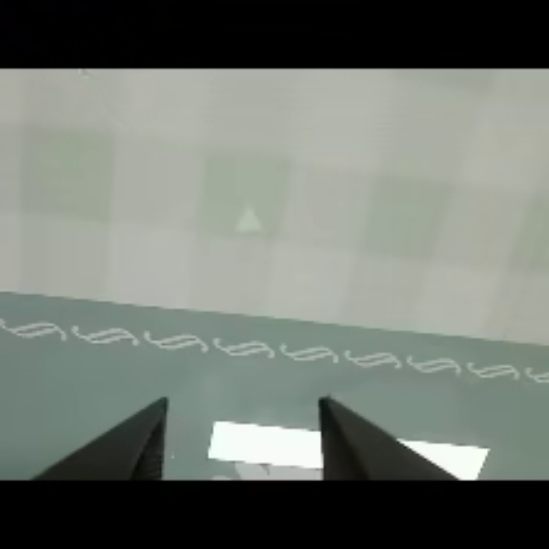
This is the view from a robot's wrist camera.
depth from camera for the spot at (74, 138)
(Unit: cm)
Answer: 25.6 cm
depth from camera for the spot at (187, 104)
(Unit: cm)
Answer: 25.6 cm
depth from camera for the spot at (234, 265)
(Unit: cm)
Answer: 29.4 cm
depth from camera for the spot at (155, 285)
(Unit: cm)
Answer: 29.3 cm
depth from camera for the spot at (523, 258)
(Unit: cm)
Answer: 31.3 cm
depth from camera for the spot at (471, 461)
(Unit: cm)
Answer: 37.6 cm
